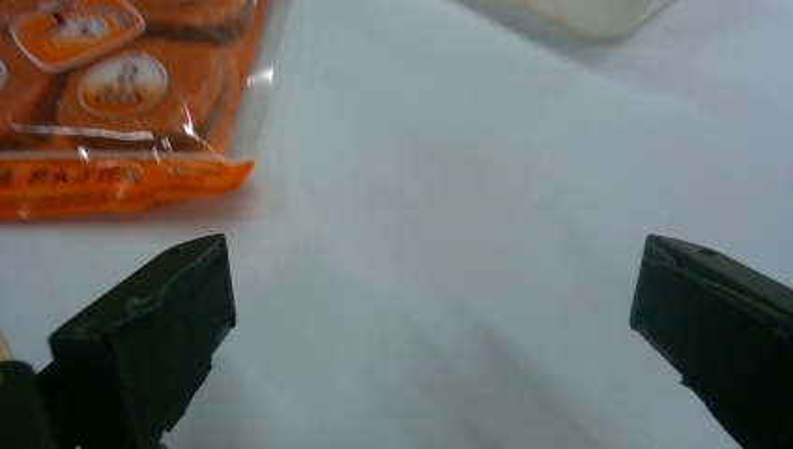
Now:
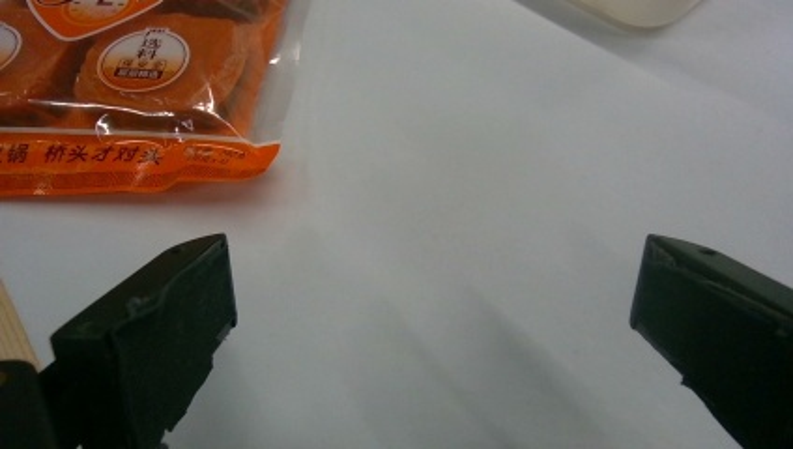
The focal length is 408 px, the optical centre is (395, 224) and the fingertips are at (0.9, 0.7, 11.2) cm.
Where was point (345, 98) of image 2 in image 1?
[317, 114]
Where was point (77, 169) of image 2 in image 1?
[60, 191]
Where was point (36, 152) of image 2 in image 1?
[20, 176]
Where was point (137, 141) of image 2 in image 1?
[118, 162]
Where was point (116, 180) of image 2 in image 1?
[98, 200]
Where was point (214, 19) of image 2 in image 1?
[191, 43]
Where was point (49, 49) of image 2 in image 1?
[33, 78]
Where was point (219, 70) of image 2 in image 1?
[197, 91]
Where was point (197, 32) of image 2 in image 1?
[175, 56]
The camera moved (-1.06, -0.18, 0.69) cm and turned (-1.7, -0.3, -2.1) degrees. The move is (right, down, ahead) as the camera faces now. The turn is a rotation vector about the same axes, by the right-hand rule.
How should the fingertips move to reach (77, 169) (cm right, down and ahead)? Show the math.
In image 1: (60, 191)
Lens distortion: small
Corrected for the turn = (60, 191) rotated by (1.7, 0.3, 2.1) degrees = (64, 167)
Parallax in x = 64 - 77 = -13 px
Pixels from centre = 64 - 395 = -331 px
Depth = (focal length × move right - pixels from centre × move ahead) / parallax = (408 × (-1.06) - (-331) × 0.69) / (-13) = (-432.48 - (-228.39)) / (-13) = -204.09 / (-13) = 15.7 cm
Right of the camera ≈ -12.4 cm
Down from the camera ≈ -2.1 cm
From the fingertips = (right, down, depth) - fingertips = (-12.4, -2.1, 15.7) - (0.9, 0.7, 11.2) = (-13.3, -2.8, 4.5) cm
Would closing now pinch that exact spot? no
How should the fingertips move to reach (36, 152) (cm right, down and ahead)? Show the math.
In image 1: (20, 176)
Lens distortion: small
Corrected for the turn = (20, 176) rotated by (1.7, 0.3, 2.1) degrees = (25, 150)
Parallax in x = 25 - 36 = -11 px
Pixels from centre = 25 - 395 = -370 px
Depth = (focal length × move right - pixels from centre × move ahead) / parallax = (408 × (-1.06) - (-370) × 0.69) / (-11) = (-432.48 - (-255.3)) / (-11) = -177.18 / (-11) = 16.1 cm
Right of the camera = (x - centre x) × depth / focal length = (36 - 395) × 16.1 / 408 = -14.2 cm
Down from the camera = (y - centre y) × depth / focal length = (152 - 224) × 16.1 / 408 = -2.8 cm
From the fingertips = (right, down, depth) - fingertips = (-14.2, -2.8, 16.1) - (0.9, 0.7, 11.2) = (-15.1, -3.5, 4.9) cm
Would closing now pinch that exact spot? no
